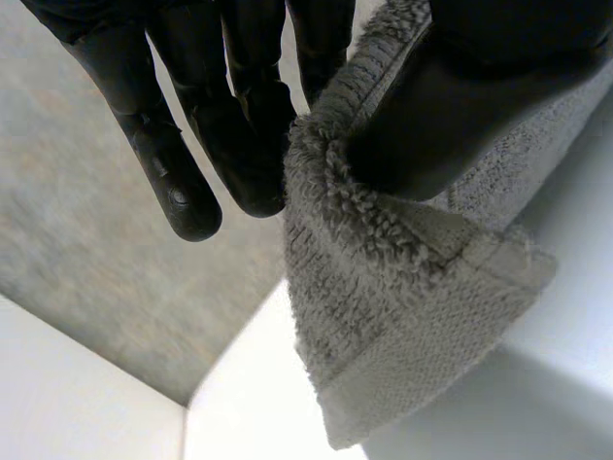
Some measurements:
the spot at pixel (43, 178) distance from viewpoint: 0.56 m
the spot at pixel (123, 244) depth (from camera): 0.59 m
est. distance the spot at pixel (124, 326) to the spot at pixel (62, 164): 0.26 m
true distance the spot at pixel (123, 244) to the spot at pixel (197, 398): 0.27 m
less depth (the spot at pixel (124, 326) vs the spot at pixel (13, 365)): the spot at pixel (13, 365)
